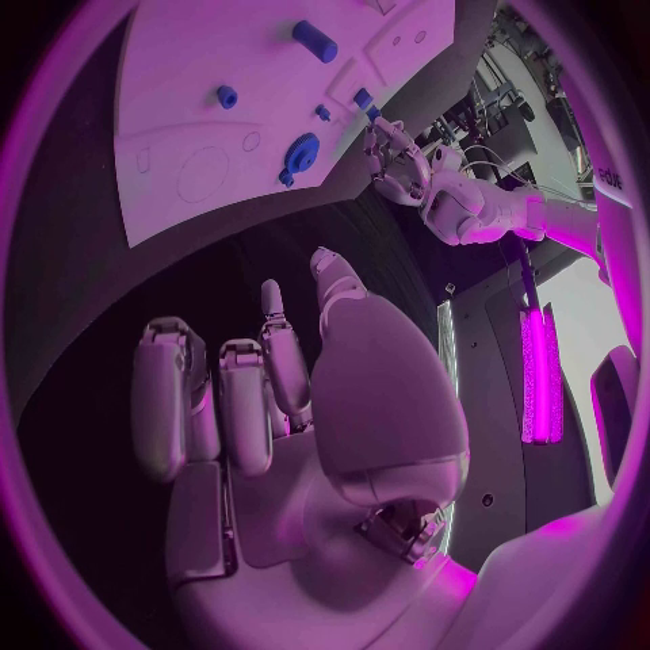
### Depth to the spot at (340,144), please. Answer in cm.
about 28.4 cm

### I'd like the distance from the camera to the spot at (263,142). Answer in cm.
about 17.1 cm

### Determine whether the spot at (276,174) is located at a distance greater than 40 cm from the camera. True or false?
false

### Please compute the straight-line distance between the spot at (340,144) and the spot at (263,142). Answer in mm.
about 187 mm

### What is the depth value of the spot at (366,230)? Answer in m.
about 1.615 m

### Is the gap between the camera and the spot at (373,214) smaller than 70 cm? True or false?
false

